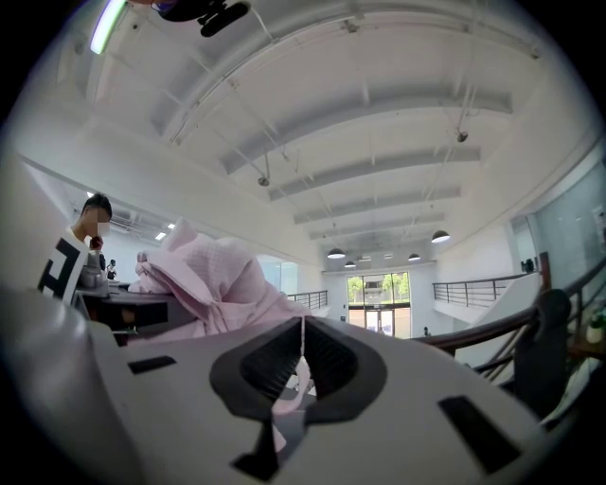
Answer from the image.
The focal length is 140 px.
How far into the scene is the spot at column 249, row 186, counting from the camera? In m, please. -> 3.26 meters
How far into the scene is the spot at column 244, row 141, counting from the camera? In m, please. -> 2.14 meters
How far into the scene is the spot at column 296, row 130, counting from the camera? In m, please. -> 1.98 meters
How far into the scene is the spot at column 204, row 188, counting from the camera? In m, please. -> 2.31 meters
How far into the scene is the spot at column 339, row 176, counting from the camera? In m, please. -> 3.14 meters
